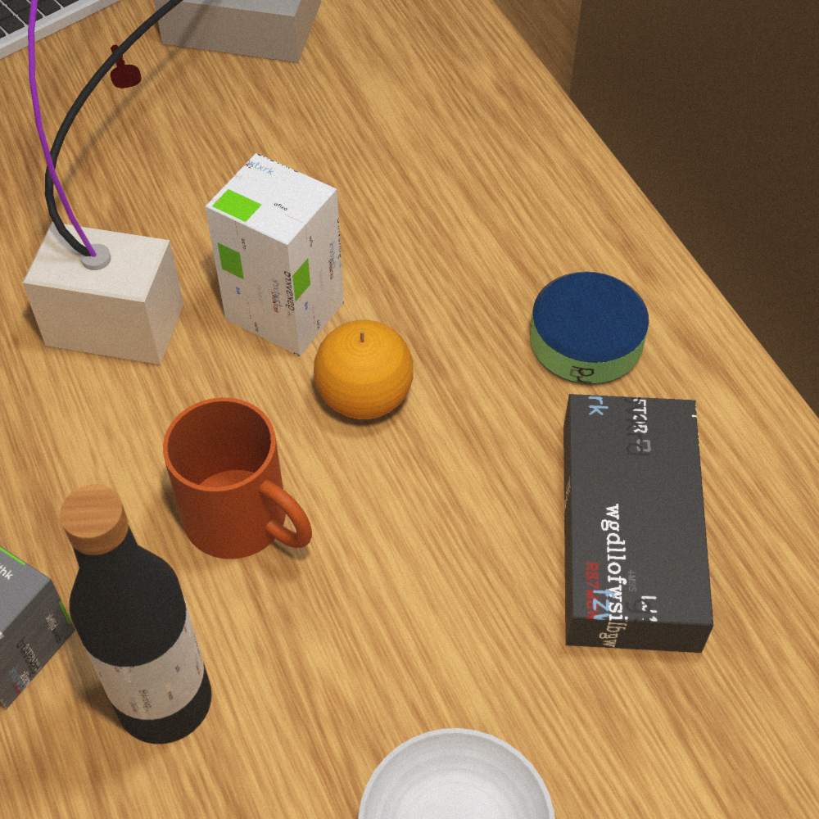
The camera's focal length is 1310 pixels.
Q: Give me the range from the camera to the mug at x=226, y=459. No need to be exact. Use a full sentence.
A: The range from the camera to the mug at x=226, y=459 is 90 cm.
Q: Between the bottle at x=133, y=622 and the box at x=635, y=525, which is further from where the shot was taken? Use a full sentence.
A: Measured from the camera, the farther of the box at x=635, y=525 and the bottle at x=133, y=622 is the box.
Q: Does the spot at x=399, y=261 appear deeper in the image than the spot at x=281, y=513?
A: Yes.
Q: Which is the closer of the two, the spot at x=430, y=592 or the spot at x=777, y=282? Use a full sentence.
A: Between the spot at x=430, y=592 and the spot at x=777, y=282, the one closer to the camera is the spot at x=430, y=592.
